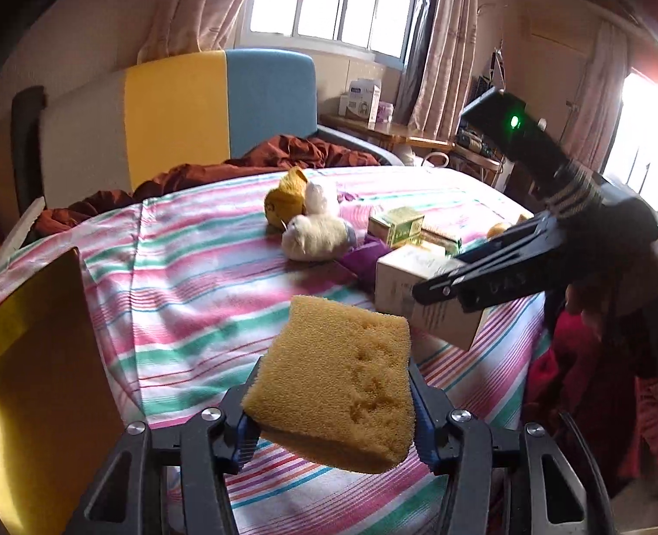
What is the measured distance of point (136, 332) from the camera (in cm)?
18.0

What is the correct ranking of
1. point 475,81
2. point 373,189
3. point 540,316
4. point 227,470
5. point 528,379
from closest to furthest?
point 227,470, point 528,379, point 540,316, point 373,189, point 475,81

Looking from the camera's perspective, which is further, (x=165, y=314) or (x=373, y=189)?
(x=373, y=189)

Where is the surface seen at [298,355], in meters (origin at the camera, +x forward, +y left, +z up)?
(0.092, 0.011, -0.032)

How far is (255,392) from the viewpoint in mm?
79

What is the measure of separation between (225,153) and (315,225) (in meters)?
0.790

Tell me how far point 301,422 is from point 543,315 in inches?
13.39

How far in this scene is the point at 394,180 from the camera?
56.5 cm

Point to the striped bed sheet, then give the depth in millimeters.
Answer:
(197, 292), 233 millimeters

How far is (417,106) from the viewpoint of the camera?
4.671 feet

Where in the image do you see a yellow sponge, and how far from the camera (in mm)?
(336,384), 86 mm

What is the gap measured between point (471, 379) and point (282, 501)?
0.174m

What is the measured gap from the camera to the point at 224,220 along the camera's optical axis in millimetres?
341

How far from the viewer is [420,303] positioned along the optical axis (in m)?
0.194

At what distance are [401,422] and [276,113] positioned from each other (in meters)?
1.070

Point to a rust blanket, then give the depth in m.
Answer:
(258, 158), 0.605 m

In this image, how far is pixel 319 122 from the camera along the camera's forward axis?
129.2 centimetres

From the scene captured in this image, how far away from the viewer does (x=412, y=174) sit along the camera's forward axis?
63.0 centimetres

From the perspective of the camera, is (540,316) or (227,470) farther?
(540,316)

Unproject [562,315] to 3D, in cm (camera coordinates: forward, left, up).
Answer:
(18.9, -23.6, -4.2)
